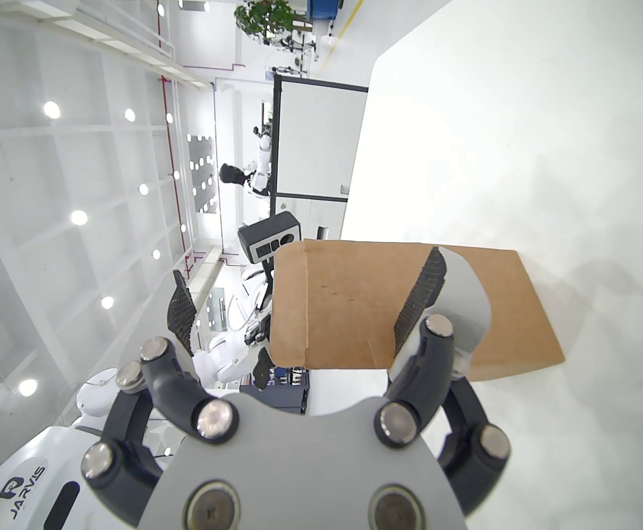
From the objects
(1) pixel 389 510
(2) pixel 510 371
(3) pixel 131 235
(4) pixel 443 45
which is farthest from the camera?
(3) pixel 131 235

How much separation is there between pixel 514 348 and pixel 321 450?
137 millimetres

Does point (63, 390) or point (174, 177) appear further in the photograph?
point (174, 177)

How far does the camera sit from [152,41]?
4044 mm

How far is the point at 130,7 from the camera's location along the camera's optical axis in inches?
137.34

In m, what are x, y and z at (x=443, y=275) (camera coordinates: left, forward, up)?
(-0.046, 0.092, -0.004)

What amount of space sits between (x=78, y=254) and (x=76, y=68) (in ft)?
9.64

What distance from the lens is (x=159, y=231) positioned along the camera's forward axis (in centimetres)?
518.1

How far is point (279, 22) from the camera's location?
362.9cm

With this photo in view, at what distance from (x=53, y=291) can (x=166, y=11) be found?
5544 mm

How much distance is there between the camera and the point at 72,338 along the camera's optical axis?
11.410 feet

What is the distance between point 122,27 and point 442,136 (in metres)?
6.11

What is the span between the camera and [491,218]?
7.85 inches

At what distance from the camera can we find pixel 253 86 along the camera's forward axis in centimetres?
500.8

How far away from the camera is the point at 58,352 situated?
326.5 centimetres

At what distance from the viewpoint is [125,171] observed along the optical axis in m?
4.22

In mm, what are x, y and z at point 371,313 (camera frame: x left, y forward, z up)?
(-25, 128, -25)

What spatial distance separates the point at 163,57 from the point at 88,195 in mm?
2849

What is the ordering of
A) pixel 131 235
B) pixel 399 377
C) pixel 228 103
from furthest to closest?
1. pixel 228 103
2. pixel 131 235
3. pixel 399 377

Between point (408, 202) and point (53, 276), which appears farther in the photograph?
point (53, 276)

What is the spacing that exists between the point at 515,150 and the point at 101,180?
5.59m

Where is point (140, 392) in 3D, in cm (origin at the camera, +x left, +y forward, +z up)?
(5.7, 7.3, -4.0)

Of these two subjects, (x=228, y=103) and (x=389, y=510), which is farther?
(x=228, y=103)
